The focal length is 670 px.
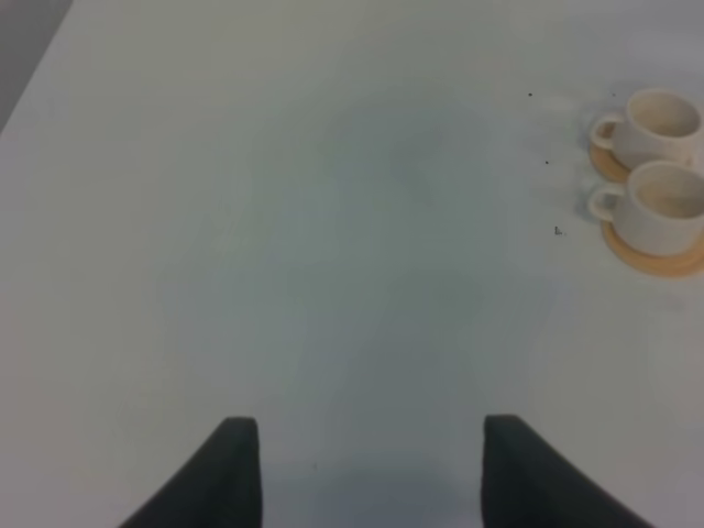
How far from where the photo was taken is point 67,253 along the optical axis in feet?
1.465

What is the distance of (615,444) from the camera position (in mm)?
371

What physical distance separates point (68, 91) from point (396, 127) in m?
0.265

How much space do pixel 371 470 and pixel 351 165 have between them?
0.227 metres

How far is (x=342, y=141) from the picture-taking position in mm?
507

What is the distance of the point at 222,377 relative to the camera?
0.392 metres

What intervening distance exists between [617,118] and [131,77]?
37.9 cm

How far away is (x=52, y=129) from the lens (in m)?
0.516

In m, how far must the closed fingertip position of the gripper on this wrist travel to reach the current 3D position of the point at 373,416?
0.261

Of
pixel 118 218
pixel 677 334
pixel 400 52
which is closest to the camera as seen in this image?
pixel 677 334

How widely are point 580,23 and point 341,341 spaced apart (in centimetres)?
37.6

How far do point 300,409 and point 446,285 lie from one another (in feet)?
0.407

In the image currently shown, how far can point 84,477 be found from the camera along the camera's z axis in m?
0.358

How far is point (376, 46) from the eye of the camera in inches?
22.51

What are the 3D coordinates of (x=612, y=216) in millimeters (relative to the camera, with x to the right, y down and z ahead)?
(169, -35, 448)

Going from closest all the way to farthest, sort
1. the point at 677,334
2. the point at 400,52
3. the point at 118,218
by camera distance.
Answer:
the point at 677,334 < the point at 118,218 < the point at 400,52

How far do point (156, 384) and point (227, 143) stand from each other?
0.200 metres

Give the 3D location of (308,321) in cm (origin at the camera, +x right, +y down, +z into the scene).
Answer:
(-3.1, 3.3, 41.4)

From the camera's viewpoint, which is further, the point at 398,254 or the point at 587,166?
the point at 587,166

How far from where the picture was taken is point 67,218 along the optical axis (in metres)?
0.465

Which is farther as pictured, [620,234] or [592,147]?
[592,147]

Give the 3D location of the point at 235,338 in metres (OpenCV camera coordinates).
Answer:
(-0.074, 0.043, 0.408)

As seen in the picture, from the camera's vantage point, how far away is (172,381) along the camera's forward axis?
0.392 m

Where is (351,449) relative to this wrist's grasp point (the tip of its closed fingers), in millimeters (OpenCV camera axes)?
(-7, 69, 244)

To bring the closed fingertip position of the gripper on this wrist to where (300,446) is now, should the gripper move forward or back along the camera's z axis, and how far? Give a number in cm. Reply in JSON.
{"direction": "forward", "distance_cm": 24.5}

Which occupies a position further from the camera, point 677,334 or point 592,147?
point 592,147

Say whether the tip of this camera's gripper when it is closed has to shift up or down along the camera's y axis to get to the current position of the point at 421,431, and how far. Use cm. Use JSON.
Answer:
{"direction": "down", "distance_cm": 6.1}
